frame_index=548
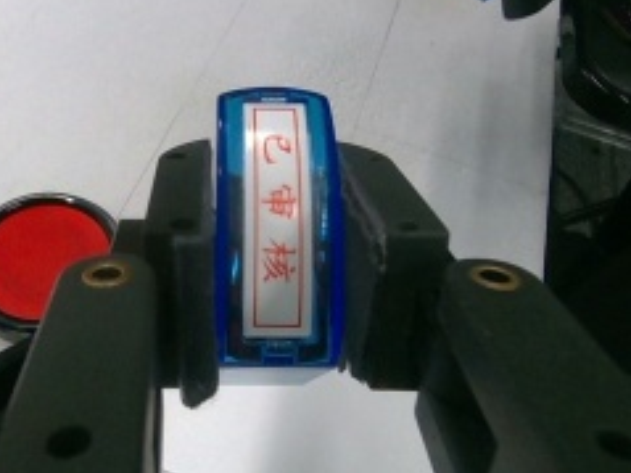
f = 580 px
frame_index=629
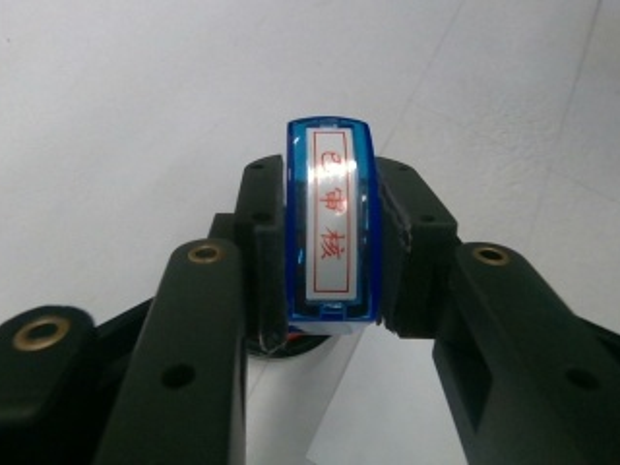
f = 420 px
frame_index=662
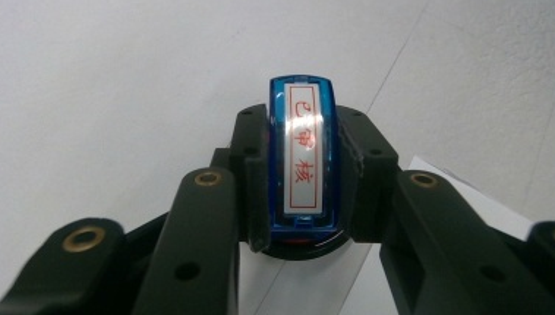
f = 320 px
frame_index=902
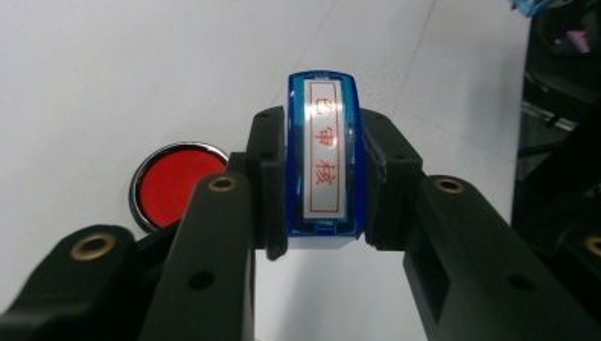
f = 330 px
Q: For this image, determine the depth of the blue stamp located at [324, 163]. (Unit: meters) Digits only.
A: 0.094
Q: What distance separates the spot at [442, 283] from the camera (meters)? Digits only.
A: 0.073
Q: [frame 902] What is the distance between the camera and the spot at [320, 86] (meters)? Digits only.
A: 0.100
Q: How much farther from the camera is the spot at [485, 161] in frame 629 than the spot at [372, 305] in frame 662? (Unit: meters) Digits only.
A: 0.109
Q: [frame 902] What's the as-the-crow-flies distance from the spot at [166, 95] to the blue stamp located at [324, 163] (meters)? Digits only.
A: 0.197
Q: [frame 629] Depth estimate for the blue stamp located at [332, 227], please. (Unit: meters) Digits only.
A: 0.100
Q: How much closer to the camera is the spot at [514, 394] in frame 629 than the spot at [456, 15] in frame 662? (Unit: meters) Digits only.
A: 0.143
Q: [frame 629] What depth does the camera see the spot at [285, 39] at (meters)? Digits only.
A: 0.266
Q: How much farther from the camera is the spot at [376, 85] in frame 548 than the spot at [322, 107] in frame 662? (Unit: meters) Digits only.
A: 0.239
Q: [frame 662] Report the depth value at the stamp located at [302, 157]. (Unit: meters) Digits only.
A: 0.101
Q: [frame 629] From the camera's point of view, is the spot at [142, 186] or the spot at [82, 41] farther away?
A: spot at [82, 41]
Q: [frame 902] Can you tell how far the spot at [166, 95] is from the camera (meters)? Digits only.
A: 0.248
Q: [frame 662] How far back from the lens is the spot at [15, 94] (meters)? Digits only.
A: 0.160
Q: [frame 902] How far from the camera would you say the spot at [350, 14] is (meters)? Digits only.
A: 0.324
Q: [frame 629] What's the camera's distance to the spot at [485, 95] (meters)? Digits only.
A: 0.270
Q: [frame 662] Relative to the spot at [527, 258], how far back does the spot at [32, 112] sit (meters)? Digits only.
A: 0.093
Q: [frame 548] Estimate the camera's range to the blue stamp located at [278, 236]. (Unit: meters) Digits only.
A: 0.101
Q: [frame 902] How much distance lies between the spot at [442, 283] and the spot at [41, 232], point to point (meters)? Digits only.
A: 0.219
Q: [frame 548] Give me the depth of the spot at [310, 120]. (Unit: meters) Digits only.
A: 0.107
